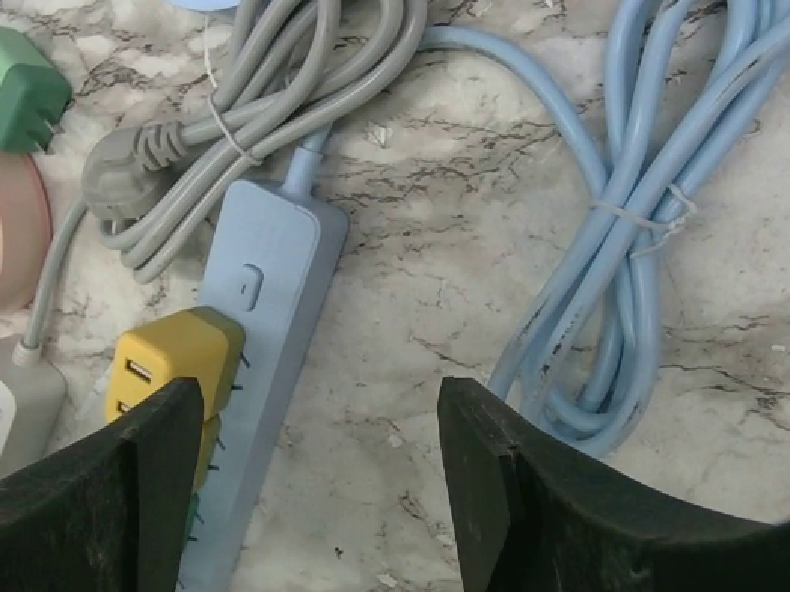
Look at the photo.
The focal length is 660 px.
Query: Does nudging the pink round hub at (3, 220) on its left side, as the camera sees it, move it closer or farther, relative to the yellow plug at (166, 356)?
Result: Closer.
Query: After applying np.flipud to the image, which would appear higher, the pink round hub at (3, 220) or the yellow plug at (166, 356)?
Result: The yellow plug.
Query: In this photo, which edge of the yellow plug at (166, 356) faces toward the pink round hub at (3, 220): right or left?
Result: Left.
